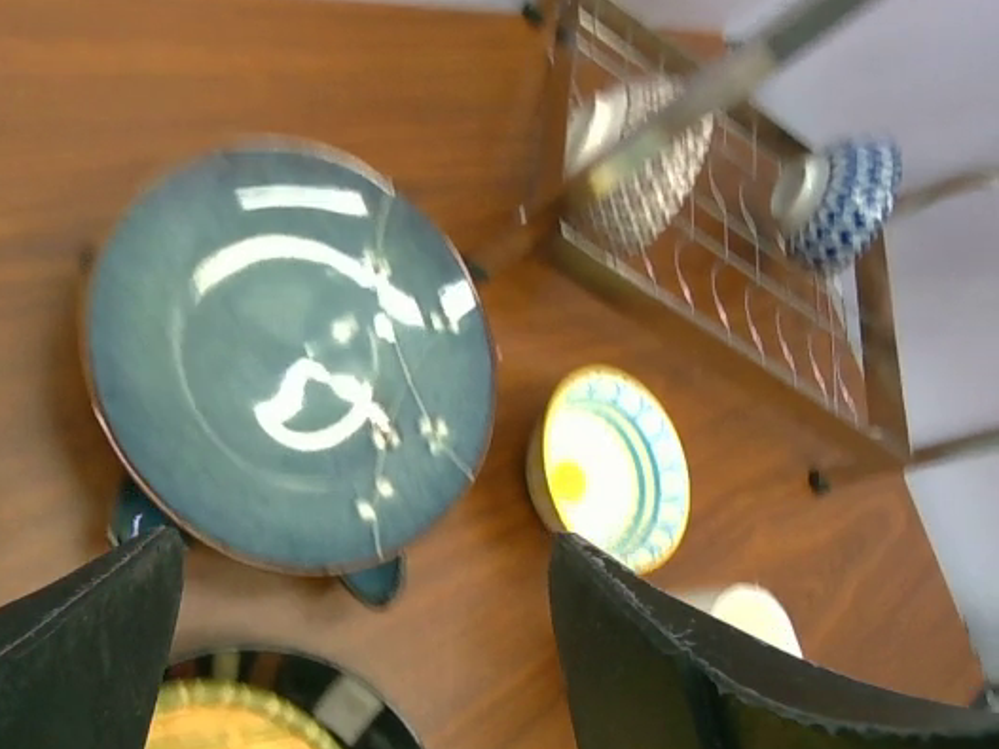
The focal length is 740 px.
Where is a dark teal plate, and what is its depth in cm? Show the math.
Pixel: (289, 361)
Opposite edges: (125, 210), (449, 505)
Size in the image = √((449 − 125)² + (505 − 210)²) = 438 px
True size ≈ 20.5 cm
Distance = focal length × true size / size in the image = 740 × 20.5 / 438 = 34.6 cm
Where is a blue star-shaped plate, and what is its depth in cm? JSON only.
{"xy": [376, 581], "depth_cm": 36.6}
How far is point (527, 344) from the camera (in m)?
0.512
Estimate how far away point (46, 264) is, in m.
0.360
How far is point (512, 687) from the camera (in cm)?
43.5
